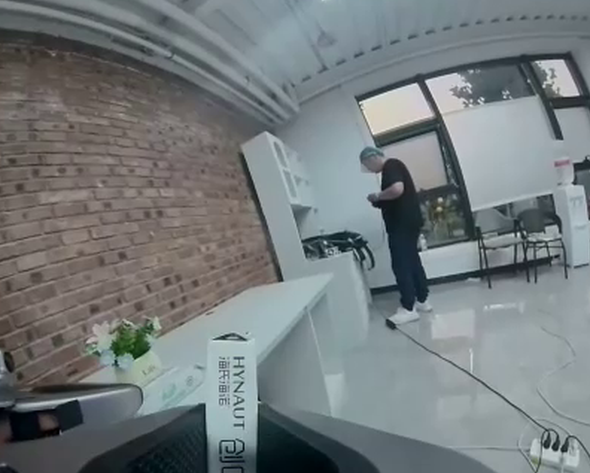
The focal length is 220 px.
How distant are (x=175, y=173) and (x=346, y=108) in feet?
8.117

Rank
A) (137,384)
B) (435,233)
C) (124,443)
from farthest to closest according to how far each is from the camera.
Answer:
1. (435,233)
2. (137,384)
3. (124,443)

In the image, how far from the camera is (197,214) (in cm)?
128.2

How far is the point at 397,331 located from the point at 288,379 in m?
1.185

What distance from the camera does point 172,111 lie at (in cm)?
134.6

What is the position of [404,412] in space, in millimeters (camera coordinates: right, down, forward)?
(616, 839, 921)

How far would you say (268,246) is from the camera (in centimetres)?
197.9

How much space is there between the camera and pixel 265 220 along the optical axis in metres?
2.067

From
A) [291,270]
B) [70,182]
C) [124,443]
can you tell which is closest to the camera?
[124,443]

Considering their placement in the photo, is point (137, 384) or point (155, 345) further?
point (155, 345)

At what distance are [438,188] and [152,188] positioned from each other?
317.4 cm

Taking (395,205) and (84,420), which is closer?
(84,420)

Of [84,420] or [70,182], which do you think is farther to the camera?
[70,182]

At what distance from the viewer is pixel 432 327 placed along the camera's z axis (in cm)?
169.6

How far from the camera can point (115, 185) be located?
83.7 cm

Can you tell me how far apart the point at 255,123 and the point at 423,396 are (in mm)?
2895

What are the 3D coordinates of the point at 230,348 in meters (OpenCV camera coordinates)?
(-0.027, 0.049, 0.088)

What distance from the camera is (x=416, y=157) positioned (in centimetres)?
292.3

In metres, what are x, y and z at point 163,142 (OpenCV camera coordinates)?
(-0.738, -0.596, 1.194)

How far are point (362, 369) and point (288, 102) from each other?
2.729m

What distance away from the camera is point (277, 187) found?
74.13 inches

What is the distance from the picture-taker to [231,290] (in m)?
1.363

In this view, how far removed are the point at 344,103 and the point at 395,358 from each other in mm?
2884
